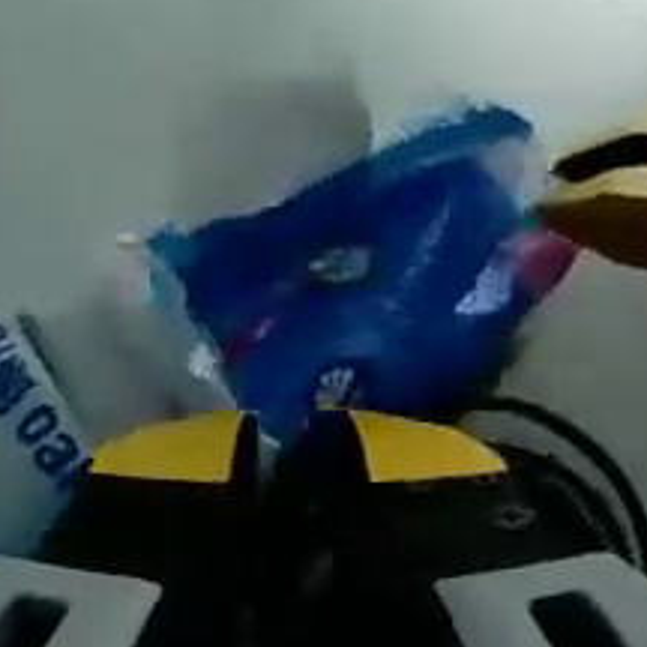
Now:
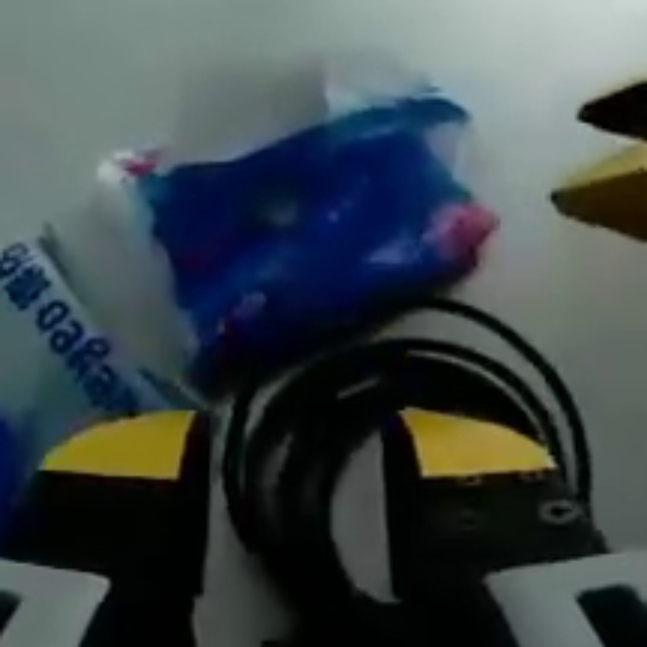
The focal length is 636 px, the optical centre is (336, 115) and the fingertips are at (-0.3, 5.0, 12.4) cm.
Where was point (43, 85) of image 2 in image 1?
[22, 114]
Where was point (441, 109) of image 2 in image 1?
[504, 121]
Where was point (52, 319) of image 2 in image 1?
[37, 430]
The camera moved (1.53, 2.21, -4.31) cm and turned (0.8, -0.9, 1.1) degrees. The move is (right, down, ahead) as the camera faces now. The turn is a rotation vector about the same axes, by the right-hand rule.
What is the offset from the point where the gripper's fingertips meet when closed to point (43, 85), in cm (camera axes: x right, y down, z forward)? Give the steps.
In image 1: (22, 114)
Lens distortion: too large to triangulate
Depth ≈ 29.8 cm
Right of the camera ≈ -14.9 cm
Down from the camera ≈ -1.5 cm
Offset = (right, down, depth) − fingertips = (-14.9, -1.5, 29.8) − (-0.3, 5.0, 12.4) = (-14.6, -6.5, 17.4) cm
Would the fingertips close on that exact spot? no
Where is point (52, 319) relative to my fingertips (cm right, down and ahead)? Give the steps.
In image 1: (37, 430)
Lens distortion: too large to triangulate
Depth ≈ 19.2 cm
Right of the camera ≈ -9.6 cm
Down from the camera ≈ 6.9 cm
Offset = (right, down, depth) − fingertips = (-9.6, 6.9, 19.2) − (-0.3, 5.0, 12.4) = (-9.3, 1.9, 6.8) cm
Would the fingertips close on that exact spot? no
